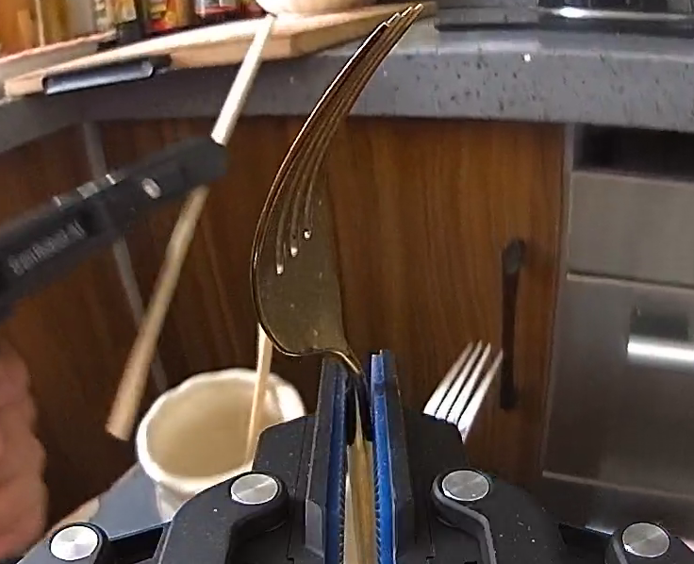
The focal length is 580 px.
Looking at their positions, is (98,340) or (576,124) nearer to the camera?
(576,124)

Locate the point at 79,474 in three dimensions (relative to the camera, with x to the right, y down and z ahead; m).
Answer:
(-0.321, 0.237, 0.622)

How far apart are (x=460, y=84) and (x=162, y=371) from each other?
54.5 cm

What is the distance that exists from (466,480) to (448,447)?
0.042ft

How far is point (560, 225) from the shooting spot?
38.4 centimetres

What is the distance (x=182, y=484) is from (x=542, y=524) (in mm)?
200

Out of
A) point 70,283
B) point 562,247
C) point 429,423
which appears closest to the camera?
point 429,423

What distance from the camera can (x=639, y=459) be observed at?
1.458 feet

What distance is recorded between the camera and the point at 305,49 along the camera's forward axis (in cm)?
36.8

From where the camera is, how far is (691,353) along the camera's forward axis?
33.6cm

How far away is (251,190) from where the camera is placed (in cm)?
50.1

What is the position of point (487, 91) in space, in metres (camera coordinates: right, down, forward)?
(0.086, -0.116, 0.335)

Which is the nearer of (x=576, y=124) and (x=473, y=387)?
(x=473, y=387)

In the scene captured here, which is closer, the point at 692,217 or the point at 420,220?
the point at 692,217

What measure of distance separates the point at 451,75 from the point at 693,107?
151mm

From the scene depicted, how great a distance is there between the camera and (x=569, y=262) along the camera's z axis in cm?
39.3

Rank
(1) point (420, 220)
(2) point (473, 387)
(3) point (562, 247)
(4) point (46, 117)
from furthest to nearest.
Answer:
(4) point (46, 117) > (1) point (420, 220) > (3) point (562, 247) > (2) point (473, 387)

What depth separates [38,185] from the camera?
1.727 feet

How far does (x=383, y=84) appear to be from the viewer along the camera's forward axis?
1.200 feet

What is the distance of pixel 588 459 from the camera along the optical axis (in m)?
0.470

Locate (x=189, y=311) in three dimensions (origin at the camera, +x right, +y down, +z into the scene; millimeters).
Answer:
(-176, 35, 631)

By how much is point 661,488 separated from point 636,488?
0.023m

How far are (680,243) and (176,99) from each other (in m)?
0.408
